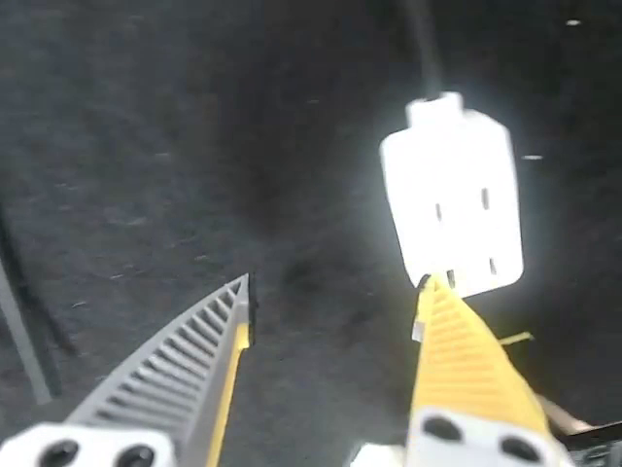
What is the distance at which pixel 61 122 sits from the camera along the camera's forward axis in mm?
114

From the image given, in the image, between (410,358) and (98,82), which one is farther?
(410,358)

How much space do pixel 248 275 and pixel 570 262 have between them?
107 mm

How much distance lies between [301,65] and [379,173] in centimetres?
3.7

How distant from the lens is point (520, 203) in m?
0.136

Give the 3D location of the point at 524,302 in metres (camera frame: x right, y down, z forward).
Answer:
(0.078, 0.026, 0.154)

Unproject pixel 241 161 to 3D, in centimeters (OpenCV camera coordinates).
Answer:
(-1.6, -1.8, 12.3)

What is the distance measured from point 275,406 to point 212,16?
0.136 metres

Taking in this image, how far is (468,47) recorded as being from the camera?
113 millimetres

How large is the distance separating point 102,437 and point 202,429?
0.018 m

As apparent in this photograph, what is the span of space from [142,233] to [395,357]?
0.323 feet

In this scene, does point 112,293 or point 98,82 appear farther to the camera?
point 112,293

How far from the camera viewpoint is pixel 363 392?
0.170m

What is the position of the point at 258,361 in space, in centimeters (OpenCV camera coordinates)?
(-1.5, 4.8, 16.0)

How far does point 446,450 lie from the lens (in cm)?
7.1

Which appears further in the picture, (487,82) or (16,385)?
(16,385)

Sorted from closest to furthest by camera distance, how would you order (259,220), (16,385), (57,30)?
1. (57,30)
2. (259,220)
3. (16,385)

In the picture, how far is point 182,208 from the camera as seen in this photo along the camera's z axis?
0.421 ft

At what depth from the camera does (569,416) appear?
0.606 feet

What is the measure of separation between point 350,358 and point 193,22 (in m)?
0.120

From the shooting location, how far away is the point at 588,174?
0.133 meters

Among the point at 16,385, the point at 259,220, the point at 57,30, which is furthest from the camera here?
the point at 16,385

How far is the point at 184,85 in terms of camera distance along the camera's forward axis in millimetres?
112
